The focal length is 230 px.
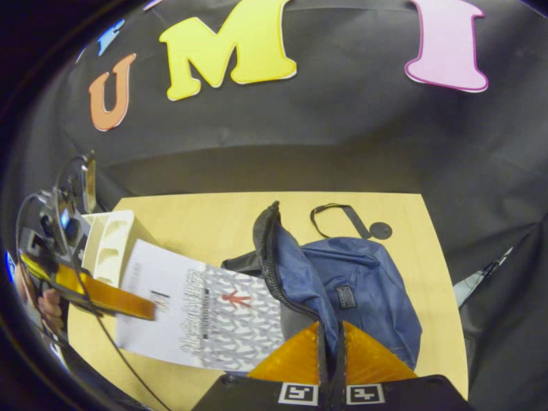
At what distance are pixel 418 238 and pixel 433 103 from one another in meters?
0.349

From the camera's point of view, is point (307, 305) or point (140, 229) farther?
point (140, 229)

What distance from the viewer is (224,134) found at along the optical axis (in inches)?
21.93

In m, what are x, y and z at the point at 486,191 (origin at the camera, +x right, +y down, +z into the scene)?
(0.541, -0.075, 0.413)

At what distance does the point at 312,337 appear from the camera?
11.0cm

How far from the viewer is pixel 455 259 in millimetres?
619

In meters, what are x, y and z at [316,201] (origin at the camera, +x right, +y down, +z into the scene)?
(0.114, -0.014, 0.617)

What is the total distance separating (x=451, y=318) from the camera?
0.282m

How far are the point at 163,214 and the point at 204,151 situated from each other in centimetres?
29.5

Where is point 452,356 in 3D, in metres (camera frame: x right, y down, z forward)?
(0.297, 0.293, 0.221)

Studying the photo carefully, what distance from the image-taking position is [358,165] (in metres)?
0.532

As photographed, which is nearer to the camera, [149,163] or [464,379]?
[464,379]

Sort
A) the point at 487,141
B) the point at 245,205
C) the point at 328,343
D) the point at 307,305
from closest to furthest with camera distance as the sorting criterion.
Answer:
the point at 328,343, the point at 307,305, the point at 487,141, the point at 245,205

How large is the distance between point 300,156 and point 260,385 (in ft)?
1.771

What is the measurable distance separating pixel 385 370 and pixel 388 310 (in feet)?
0.945

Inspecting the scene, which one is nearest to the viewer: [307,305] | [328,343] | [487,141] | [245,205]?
[328,343]

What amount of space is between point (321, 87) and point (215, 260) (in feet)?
1.600

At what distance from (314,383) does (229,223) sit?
576 mm

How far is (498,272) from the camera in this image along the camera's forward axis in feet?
1.862

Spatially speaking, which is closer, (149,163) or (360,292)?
(360,292)

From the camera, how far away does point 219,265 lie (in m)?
0.511

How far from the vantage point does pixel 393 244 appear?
451mm

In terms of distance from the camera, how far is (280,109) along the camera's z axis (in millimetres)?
470
